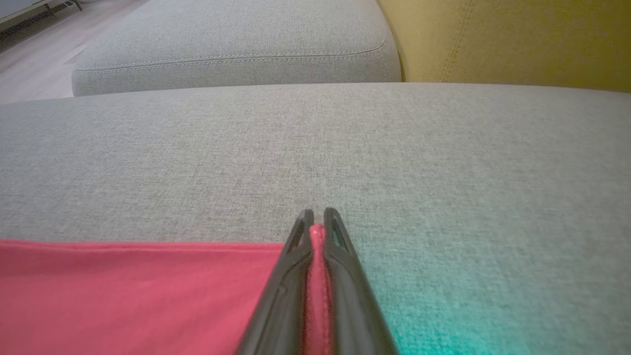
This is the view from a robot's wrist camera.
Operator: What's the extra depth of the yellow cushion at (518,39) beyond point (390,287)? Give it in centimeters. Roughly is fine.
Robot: 17 cm
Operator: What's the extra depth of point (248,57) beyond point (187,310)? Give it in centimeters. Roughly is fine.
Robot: 27 cm
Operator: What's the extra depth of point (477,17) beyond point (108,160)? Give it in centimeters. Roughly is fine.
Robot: 12 cm
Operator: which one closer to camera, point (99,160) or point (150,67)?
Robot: point (99,160)
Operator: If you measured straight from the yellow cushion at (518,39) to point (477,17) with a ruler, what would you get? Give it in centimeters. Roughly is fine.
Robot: 5 cm
